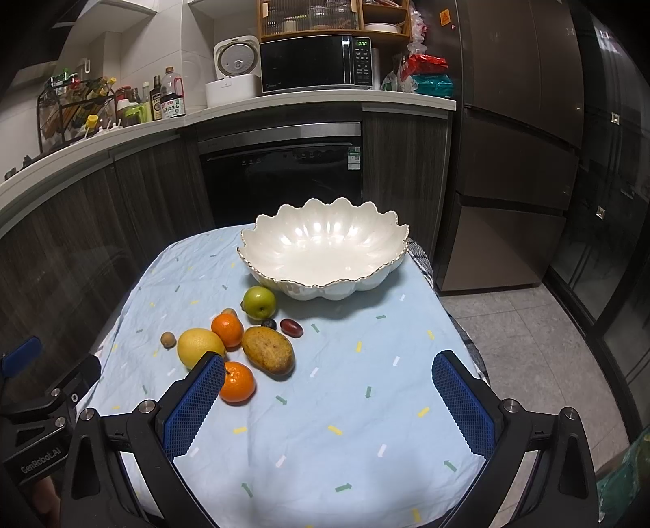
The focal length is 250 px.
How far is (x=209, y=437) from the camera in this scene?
205 millimetres

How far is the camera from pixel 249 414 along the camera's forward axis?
232 mm

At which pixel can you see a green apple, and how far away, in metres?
(259, 301), 0.329 metres

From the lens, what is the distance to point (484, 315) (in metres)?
0.959

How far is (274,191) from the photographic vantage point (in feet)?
2.861

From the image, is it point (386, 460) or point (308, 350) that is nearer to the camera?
point (386, 460)

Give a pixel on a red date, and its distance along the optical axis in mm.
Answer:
(291,328), 320 mm

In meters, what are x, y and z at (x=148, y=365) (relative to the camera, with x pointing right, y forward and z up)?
(-0.254, 0.271, -0.122)

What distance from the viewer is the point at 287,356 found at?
26.8cm

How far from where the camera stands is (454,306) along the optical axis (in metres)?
1.017

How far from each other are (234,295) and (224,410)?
203 millimetres

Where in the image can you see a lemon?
(200, 346)

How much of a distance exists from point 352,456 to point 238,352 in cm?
19.1

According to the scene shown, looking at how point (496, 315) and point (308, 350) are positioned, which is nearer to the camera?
point (308, 350)

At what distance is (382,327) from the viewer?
12.70 inches

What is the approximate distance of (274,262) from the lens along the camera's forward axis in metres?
0.444

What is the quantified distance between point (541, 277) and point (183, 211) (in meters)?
1.721

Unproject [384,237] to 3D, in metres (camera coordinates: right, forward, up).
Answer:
(0.104, 0.453, 0.077)

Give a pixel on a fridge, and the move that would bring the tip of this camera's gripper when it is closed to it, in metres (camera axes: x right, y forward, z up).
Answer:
(516,134), offset (0.692, 0.480, 0.570)

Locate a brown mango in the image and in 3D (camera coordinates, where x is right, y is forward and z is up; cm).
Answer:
[268, 350], at (-6.8, 26.9, -8.1)

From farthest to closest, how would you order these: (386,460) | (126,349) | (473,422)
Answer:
1. (126,349)
2. (386,460)
3. (473,422)

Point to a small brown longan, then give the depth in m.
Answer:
(167, 339), 0.297 m

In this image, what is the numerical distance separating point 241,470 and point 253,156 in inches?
34.79
